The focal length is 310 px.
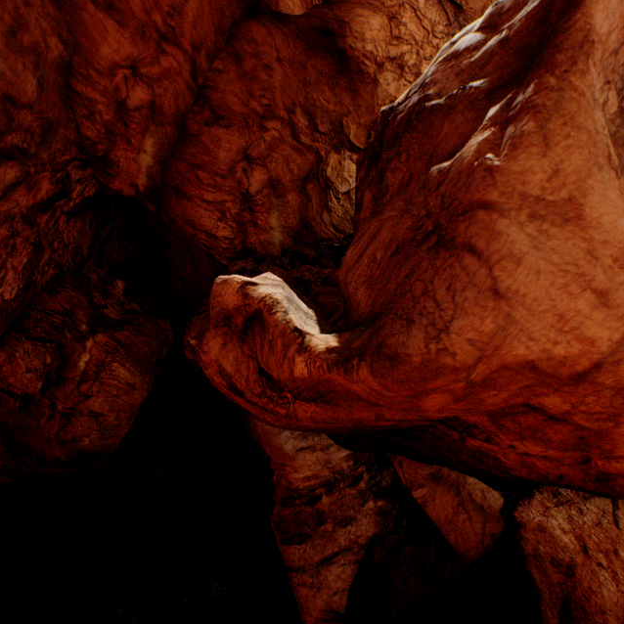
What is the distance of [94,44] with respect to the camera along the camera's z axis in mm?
10500

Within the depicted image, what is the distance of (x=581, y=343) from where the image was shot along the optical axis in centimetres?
381

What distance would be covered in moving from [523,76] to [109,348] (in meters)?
15.1

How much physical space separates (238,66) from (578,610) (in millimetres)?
17885

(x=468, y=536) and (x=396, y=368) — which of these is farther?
(x=468, y=536)

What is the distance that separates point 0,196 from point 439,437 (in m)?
14.3

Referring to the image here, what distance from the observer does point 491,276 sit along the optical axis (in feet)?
11.0

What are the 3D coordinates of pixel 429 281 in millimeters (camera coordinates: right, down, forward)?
(1472, -382, 3906)

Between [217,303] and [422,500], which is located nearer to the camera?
[217,303]

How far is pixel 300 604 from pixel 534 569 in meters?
6.96

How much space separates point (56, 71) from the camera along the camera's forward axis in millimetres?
10320

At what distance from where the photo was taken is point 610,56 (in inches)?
157

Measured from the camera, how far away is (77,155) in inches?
462

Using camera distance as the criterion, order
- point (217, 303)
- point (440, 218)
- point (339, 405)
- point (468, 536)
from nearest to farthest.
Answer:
point (440, 218), point (339, 405), point (217, 303), point (468, 536)

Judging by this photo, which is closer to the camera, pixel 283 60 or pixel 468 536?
pixel 468 536

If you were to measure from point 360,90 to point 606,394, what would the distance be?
13585 mm

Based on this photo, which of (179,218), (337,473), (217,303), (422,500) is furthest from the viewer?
(179,218)

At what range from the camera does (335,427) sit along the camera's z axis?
7.26 metres

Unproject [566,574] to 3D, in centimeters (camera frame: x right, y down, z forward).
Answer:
(535, 551, 656)

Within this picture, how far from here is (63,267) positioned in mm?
13113

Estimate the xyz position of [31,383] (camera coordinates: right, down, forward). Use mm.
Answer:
(-10503, 2703, 11735)

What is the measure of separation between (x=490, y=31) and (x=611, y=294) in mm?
5090

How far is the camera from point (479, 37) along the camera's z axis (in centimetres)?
564
